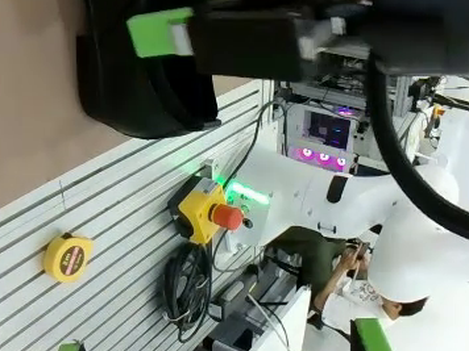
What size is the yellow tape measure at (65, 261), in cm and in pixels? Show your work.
Physical size ≈ 5.8 cm
Opposite edges: (59, 280), (74, 235)
Size in the image = sqrt((74 - 59)^2 + (280 - 235)^2) = 47 px
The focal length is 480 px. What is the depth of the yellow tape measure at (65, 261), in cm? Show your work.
Depth = focal length * physical size / size in the image = 480 * 5.8 / 47 = 59.2 cm
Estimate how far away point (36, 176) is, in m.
0.340
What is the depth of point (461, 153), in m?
2.302
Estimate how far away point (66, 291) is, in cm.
61.0
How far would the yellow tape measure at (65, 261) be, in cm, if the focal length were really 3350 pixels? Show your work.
Depth = focal length * physical size / size in the image = 3350 * 5.8 / 47 = 413.4 cm
